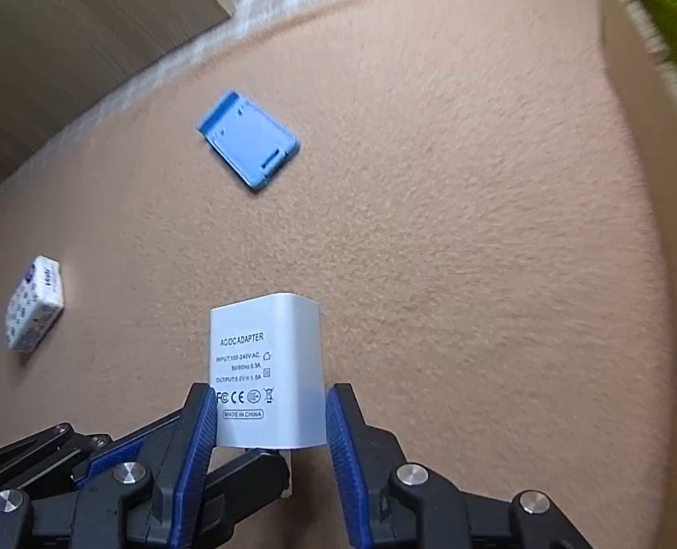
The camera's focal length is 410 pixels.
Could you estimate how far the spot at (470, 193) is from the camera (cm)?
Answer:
15.8
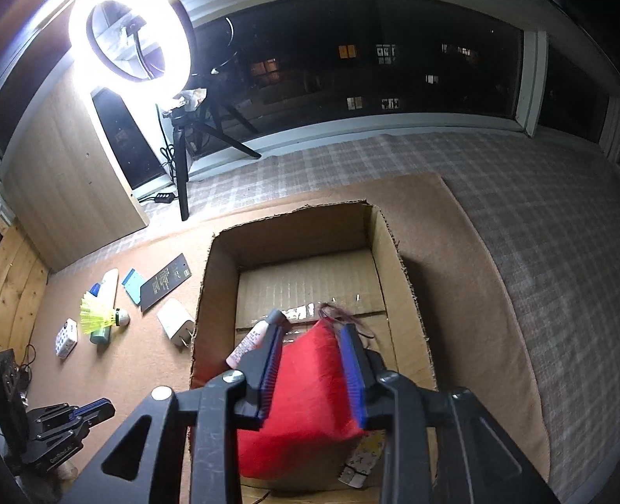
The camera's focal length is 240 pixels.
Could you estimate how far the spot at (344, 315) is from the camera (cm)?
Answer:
20.5
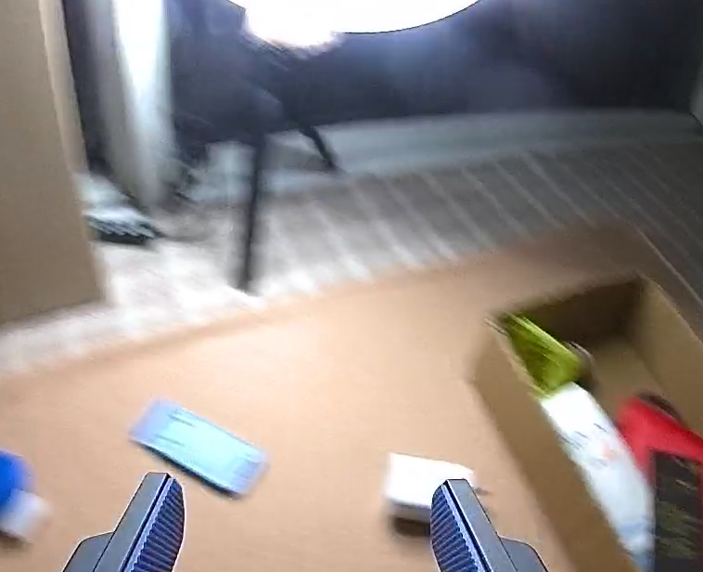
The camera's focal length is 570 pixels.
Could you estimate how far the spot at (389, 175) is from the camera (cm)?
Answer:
58.4
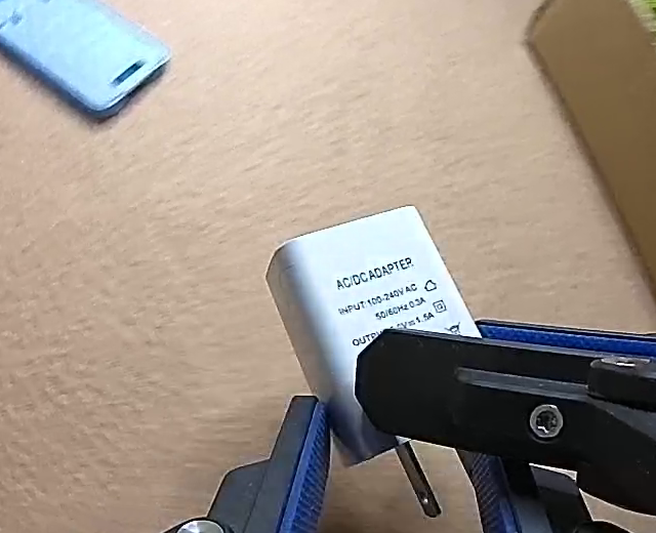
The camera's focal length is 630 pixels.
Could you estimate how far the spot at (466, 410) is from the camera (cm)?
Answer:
9.2
